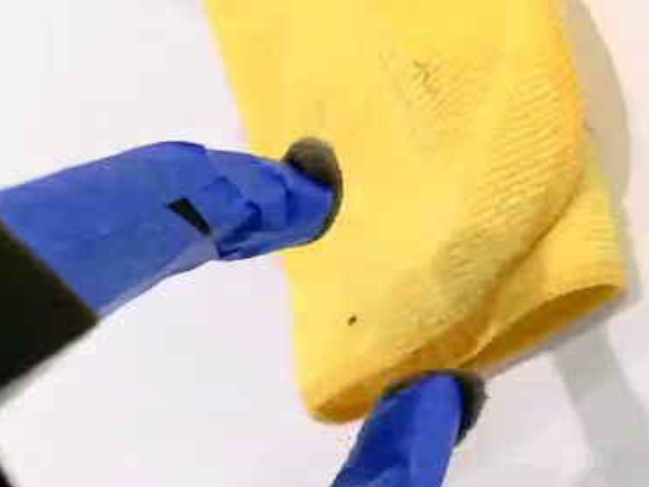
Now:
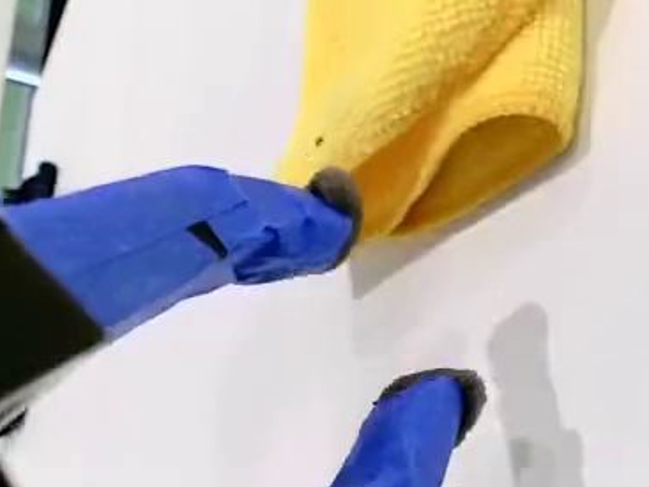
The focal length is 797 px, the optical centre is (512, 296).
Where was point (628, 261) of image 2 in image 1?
out of view
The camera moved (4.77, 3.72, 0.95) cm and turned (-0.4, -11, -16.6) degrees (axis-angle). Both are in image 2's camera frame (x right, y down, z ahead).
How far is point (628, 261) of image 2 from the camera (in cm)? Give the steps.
In image 1: out of view, so can't triangulate
Estimated depth ≈ 15.5 cm
